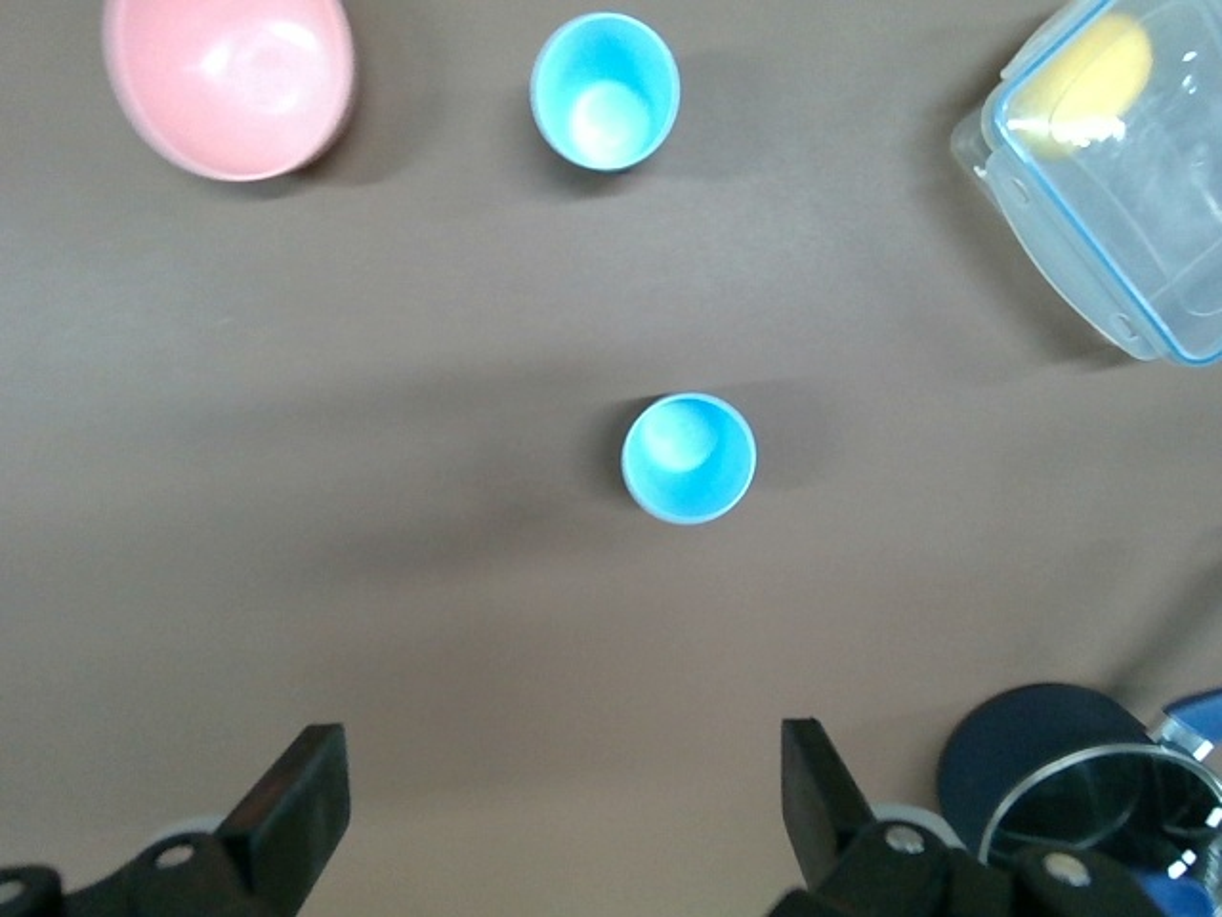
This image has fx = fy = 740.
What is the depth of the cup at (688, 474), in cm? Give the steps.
Actual size ≈ 8.5 cm
Endpoints: (688, 394), (688, 524)
Size in pixels = 524 - 394 = 130 px
Depth = focal length · actual size / size in pixels = 740 · 8.5 / 130 = 48.4 cm
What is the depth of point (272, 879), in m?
0.12
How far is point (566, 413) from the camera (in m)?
0.51
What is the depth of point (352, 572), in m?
0.54
